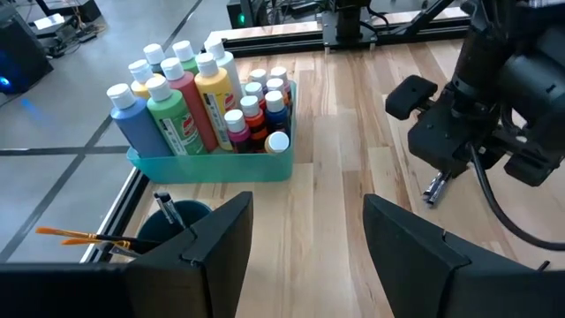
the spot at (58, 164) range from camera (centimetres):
183.3
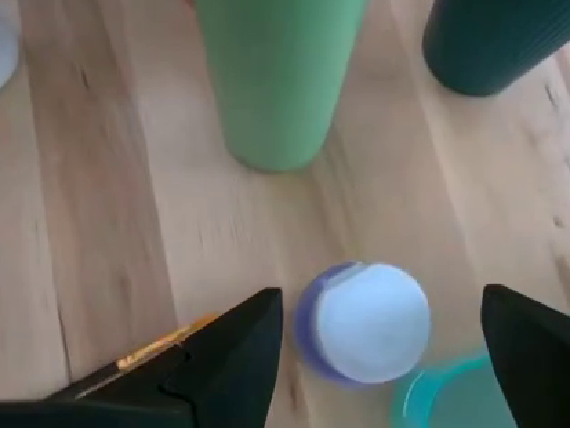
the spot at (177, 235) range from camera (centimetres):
20.2
